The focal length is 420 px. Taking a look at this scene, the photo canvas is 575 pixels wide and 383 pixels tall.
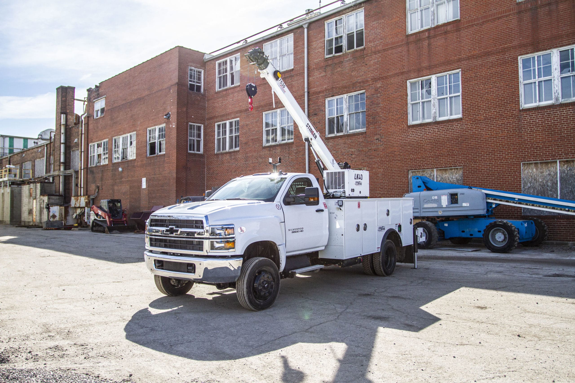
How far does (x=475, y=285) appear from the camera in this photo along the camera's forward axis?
831cm

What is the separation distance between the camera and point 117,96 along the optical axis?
32.2 meters

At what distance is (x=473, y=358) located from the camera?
4426 millimetres

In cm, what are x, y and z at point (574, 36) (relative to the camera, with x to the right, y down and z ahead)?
(950, -513, 1399)

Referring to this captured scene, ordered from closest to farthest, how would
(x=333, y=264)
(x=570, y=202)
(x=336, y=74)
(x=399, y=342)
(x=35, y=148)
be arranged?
(x=399, y=342), (x=333, y=264), (x=570, y=202), (x=336, y=74), (x=35, y=148)

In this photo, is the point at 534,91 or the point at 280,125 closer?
the point at 534,91

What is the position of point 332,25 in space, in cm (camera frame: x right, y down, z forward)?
(218, -799, 2038)

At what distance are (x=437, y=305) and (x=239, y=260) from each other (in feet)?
10.7

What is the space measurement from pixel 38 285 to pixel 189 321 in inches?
173

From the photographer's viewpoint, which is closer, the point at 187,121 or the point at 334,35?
the point at 334,35

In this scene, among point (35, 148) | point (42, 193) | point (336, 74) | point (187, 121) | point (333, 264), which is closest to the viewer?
point (333, 264)

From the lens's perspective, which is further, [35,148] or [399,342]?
[35,148]

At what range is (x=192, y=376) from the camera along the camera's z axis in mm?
4012

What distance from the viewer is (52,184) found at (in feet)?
129

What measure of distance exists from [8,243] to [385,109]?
1720 centimetres

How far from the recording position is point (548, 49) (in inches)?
571

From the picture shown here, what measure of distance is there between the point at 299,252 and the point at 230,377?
3.47m

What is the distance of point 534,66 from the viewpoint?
48.8ft

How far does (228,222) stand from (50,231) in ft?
89.2

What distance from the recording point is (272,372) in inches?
162

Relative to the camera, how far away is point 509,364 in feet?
14.0

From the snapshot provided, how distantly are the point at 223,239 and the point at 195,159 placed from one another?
2151cm

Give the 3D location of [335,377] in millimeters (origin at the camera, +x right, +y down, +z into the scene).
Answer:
(446, 1754, 3971)
